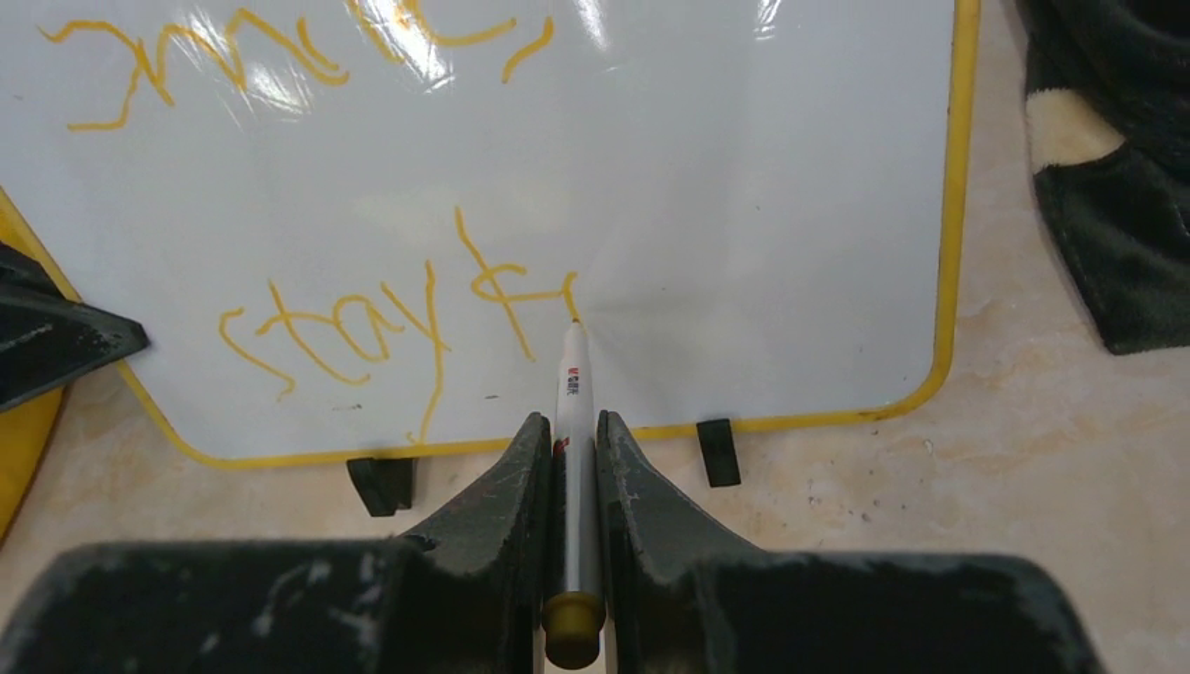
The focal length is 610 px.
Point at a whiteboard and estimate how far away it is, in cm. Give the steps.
Location: (348, 186)
Edge pixels: (27, 233), (956, 233)
Apparent size = 956 − 27 = 929 px
Actual size ≈ 35.2 cm
Distance from the camera = focal length × actual size / apparent size = 610 × 35.2 / 929 = 23.1 cm
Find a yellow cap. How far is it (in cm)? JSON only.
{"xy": [571, 614], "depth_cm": 8.4}
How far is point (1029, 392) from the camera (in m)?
0.243
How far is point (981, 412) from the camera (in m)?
0.245
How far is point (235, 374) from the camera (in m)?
0.271
